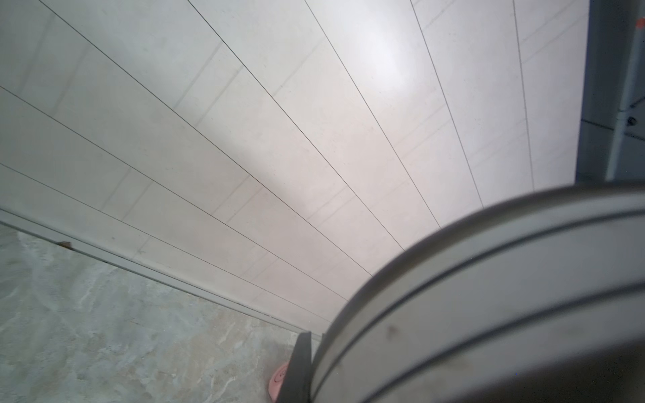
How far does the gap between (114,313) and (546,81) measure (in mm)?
935

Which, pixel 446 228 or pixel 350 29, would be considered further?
pixel 350 29

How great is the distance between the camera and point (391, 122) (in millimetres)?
445

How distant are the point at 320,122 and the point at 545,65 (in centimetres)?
43.8

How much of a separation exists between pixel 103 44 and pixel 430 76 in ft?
1.66

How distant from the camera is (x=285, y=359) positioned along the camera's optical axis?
68.5 cm

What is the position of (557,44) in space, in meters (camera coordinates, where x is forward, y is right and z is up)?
(0.406, 0.442, 0.286)

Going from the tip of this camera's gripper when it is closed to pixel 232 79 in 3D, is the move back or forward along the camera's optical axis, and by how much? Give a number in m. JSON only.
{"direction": "forward", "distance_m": 0.264}

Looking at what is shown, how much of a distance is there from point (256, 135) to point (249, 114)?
0.04 m

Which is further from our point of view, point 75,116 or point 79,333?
point 79,333

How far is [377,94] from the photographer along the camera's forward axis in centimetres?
40.9

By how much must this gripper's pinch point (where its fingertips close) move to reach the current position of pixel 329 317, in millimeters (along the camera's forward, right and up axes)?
(767, 69, -317)

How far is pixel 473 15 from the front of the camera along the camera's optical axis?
14.13 inches

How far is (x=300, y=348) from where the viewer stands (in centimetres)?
8.3

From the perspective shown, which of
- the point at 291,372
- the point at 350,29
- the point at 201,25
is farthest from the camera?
the point at 350,29

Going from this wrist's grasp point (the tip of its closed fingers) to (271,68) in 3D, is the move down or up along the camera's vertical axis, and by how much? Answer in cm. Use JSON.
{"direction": "up", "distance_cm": 26.8}

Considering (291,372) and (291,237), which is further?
(291,237)

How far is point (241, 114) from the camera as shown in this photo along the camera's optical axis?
390 millimetres

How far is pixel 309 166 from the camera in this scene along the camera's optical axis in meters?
0.47

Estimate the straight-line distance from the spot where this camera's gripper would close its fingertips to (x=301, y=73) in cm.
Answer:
38.4

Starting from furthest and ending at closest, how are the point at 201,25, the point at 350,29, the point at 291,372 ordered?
the point at 350,29 → the point at 201,25 → the point at 291,372

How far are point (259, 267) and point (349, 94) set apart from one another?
46.3 centimetres

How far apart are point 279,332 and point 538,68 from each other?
34.36 inches

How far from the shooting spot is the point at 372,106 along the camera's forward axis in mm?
420

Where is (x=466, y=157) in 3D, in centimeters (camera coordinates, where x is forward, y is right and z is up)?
(52.4, 36.1, 12.4)

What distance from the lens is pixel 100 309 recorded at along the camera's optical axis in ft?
1.35

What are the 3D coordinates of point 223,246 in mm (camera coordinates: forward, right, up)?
(559, -220, -75)
